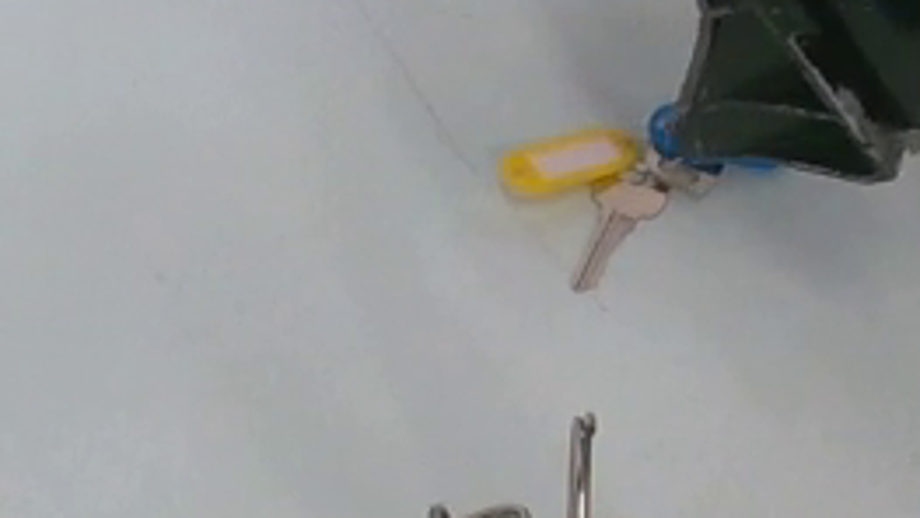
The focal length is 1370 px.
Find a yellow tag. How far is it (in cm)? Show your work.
Location: (554, 166)
Edges: (506, 178), (638, 145)
Size in the image = sqrt((638 - 506)**2 + (178 - 145)**2) = 136 px
Real size ~ 4.7 cm
Depth = focal length * real size / size in the image = 1370 * 4.7 / 136 = 47.3 cm
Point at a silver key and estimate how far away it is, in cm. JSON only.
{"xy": [631, 201], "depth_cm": 45.1}
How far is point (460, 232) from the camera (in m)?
0.452
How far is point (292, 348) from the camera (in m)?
0.436
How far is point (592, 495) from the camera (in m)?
0.405
